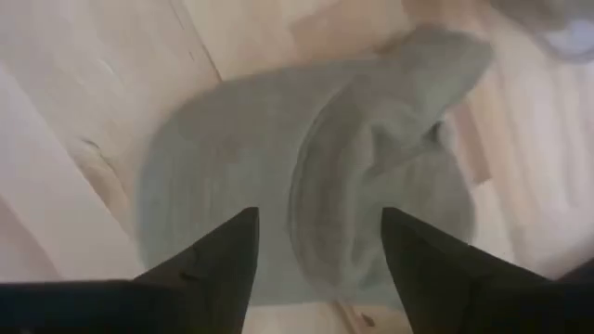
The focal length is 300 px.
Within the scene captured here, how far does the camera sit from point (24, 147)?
0.163 meters

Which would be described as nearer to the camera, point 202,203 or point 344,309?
point 202,203

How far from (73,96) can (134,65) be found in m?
0.036

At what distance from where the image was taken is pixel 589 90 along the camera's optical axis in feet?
0.746

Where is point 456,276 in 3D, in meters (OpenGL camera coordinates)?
(0.036, -0.024, -0.066)

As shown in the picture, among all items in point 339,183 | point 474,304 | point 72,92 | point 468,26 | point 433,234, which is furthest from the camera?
point 468,26

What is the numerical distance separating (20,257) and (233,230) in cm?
17.4

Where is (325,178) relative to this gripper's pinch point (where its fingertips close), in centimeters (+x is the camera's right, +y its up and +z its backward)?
(0.4, 1.4, -3.4)

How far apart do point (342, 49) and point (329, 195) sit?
3.82 inches

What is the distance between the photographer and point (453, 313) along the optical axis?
67 mm

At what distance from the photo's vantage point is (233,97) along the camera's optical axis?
17.3 centimetres

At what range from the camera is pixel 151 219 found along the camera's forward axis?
0.185 m

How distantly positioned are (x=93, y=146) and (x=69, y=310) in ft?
0.536

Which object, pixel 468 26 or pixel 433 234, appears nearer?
pixel 433 234

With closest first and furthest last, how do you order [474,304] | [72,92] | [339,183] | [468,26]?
[474,304] → [339,183] → [72,92] → [468,26]

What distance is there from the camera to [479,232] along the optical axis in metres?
0.236

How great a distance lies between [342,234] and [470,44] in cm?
11.6

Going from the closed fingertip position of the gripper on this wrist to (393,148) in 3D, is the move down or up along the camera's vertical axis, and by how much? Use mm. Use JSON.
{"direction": "up", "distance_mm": 28}

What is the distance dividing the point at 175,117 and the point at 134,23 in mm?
53

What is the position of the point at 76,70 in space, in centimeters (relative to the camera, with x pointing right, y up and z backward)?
(-11.7, 5.3, -16.0)

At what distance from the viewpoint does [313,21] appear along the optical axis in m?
0.179

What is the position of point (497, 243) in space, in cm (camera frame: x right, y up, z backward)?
(16.4, -6.0, -24.2)

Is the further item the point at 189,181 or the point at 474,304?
the point at 189,181

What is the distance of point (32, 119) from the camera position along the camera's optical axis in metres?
0.161

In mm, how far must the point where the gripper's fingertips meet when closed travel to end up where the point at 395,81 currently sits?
81

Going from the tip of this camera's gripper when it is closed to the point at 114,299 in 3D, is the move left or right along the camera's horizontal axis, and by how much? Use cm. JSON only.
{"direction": "left", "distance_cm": 3.1}

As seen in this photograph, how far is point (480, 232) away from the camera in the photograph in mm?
236
